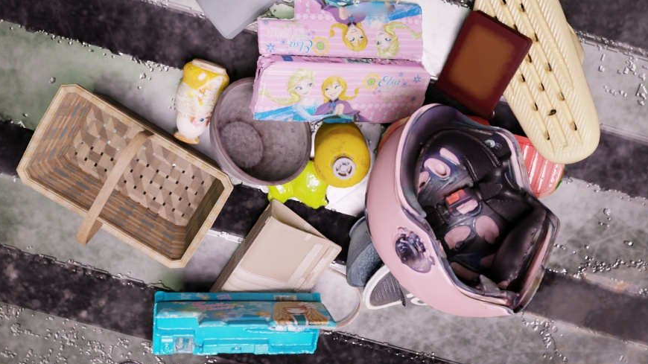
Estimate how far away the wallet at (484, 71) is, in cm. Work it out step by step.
Opposite edges: (502, 23), (458, 103)
Physical span ~ 11.7 cm
Apparent span = sqrt((502 - 458)**2 + (103 - 23)**2) = 91 px
Focal length ~ 680 px
Depth = focal length * physical span / apparent span = 680 * 11.7 / 91 = 87.4 cm
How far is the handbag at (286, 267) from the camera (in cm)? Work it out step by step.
Opposite edges: (241, 241), (354, 319)
Physical span ~ 19.4 cm
Apparent span = sqrt((354 - 241)**2 + (319 - 241)**2) = 137 px
Depth = focal length * physical span / apparent span = 680 * 19.4 / 137 = 96.3 cm
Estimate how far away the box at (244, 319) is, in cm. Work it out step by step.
Opposite edges: (152, 322), (337, 324)
Physical span ~ 24.4 cm
Apparent span = sqrt((337 - 152)**2 + (324 - 322)**2) = 185 px
Depth = focal length * physical span / apparent span = 680 * 24.4 / 185 = 89.7 cm
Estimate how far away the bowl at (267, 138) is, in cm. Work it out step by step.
Opposite edges: (218, 98), (303, 170)
Physical span ~ 14.6 cm
Apparent span = sqrt((303 - 218)**2 + (170 - 98)**2) = 111 px
Depth = focal length * physical span / apparent span = 680 * 14.6 / 111 = 89.4 cm
